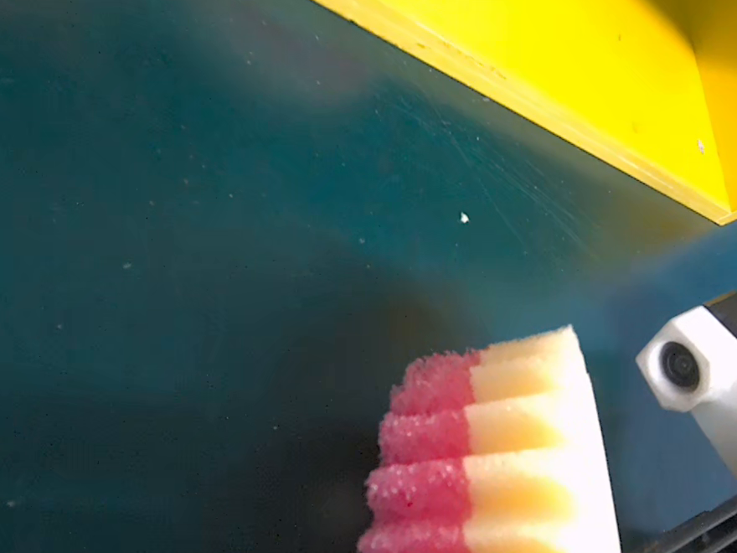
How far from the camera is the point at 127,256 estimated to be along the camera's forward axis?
0.448 feet

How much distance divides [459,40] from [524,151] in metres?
0.049

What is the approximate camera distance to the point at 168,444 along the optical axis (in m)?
0.125

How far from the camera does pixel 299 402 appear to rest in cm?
14.4

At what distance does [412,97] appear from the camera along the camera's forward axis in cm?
20.9

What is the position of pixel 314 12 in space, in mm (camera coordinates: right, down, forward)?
(-13, -73, 195)

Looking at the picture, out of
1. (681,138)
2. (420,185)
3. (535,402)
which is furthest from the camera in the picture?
(681,138)

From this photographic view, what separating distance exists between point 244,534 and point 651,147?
269 mm

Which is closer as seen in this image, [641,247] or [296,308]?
[296,308]

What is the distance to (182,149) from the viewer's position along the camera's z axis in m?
0.153

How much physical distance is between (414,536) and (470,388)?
0.103ft

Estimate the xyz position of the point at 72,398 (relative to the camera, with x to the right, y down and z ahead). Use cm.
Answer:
(-5.5, 2.3, 12.0)

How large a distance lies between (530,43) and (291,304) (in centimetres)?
16.0

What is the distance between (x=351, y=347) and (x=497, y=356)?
52 millimetres

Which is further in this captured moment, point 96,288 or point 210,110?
point 210,110

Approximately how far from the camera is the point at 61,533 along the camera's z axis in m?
0.110

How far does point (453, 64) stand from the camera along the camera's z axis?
0.222 metres

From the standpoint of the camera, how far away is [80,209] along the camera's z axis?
5.32 inches

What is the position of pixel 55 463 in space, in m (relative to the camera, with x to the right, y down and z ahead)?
(-0.056, 0.033, 0.114)

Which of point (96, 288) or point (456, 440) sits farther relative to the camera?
point (96, 288)

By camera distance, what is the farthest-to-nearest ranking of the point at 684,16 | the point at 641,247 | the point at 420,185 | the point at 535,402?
1. the point at 684,16
2. the point at 641,247
3. the point at 420,185
4. the point at 535,402

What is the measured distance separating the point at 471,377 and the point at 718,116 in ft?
1.109

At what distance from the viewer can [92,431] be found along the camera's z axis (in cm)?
11.9
